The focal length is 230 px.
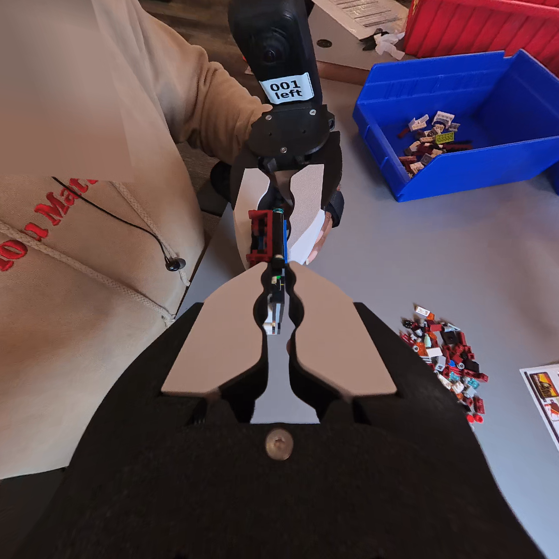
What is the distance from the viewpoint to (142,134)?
23.7cm

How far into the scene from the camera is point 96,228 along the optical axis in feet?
0.655

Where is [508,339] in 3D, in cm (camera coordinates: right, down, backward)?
(30.1, 7.8, -30.9)

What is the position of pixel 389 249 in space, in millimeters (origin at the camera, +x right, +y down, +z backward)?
(169, -46, -358)

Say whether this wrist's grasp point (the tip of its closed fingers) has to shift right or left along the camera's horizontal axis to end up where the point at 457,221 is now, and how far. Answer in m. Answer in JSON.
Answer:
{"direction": "right", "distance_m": 0.291}

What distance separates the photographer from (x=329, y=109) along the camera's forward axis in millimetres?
490

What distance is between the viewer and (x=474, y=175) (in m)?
0.366

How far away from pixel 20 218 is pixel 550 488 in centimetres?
53.6

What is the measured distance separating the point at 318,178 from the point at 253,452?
0.607 ft

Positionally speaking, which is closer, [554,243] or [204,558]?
[204,558]

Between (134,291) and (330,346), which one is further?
(134,291)

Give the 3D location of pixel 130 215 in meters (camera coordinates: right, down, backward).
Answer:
(-0.142, -0.062, -0.224)

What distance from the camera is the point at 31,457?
0.199m

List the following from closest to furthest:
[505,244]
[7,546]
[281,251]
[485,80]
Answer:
1. [281,251]
2. [7,546]
3. [505,244]
4. [485,80]

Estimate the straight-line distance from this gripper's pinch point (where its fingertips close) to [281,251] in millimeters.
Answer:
11

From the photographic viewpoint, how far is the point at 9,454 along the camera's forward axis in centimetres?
18.3

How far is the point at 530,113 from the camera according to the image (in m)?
0.410

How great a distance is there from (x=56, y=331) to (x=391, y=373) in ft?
0.767

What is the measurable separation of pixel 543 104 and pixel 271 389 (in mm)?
629

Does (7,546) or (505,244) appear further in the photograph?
(505,244)

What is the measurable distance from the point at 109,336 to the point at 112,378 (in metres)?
0.061

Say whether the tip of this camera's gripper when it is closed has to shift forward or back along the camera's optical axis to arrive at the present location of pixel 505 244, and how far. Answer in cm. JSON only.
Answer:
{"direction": "forward", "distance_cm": 22.4}

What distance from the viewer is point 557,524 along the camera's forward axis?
23.5 cm

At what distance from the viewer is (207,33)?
6.843 feet

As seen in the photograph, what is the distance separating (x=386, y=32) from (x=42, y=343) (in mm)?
864

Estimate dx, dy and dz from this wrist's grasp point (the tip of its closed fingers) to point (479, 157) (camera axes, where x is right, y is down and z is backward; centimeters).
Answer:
(27.2, -15.8, -17.4)

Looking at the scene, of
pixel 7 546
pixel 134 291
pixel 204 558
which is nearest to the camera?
pixel 204 558
